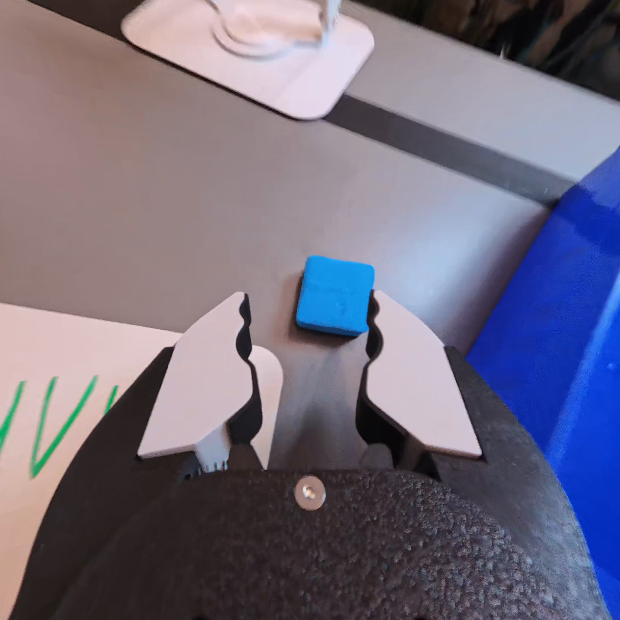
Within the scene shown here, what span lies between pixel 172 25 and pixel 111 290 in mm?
289

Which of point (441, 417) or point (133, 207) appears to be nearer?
point (441, 417)

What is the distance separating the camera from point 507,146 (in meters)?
0.261

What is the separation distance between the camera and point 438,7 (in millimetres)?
1555

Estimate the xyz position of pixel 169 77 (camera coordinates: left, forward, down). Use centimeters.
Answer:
(13.6, 25.1, -22.4)

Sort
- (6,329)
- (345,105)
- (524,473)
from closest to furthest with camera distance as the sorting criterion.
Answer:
(524,473), (6,329), (345,105)

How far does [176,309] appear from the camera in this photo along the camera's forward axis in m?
0.185

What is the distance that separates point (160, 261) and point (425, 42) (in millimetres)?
384

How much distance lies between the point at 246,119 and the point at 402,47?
8.30 inches

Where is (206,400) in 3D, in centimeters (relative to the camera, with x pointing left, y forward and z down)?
(2.9, 7.2, 2.5)

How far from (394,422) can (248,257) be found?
6.59 inches

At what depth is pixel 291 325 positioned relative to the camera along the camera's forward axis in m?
0.188

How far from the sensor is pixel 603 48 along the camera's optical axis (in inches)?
57.70

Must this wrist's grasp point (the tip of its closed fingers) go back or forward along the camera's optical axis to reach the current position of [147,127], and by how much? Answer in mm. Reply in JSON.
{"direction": "forward", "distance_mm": 87}

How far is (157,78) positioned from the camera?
249mm

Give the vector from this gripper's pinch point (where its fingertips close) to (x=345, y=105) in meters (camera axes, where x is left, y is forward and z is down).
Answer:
(-0.035, 0.116, -0.196)

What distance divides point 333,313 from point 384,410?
0.106 meters

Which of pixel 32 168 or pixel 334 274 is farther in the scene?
pixel 32 168

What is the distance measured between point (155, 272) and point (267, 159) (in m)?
0.137

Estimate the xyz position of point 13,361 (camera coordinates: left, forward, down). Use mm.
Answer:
(188, 165, 32)

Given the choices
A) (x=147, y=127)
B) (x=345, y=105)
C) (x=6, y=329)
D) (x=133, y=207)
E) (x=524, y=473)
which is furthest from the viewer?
(x=345, y=105)

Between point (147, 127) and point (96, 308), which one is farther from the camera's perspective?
point (147, 127)

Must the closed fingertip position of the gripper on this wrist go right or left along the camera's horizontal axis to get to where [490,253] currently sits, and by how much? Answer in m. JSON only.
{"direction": "right", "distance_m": 0.154}

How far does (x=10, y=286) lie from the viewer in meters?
0.179

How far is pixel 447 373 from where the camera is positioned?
0.262 feet

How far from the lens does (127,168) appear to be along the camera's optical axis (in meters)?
0.216

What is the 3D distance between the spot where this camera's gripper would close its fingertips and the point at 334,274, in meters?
0.043
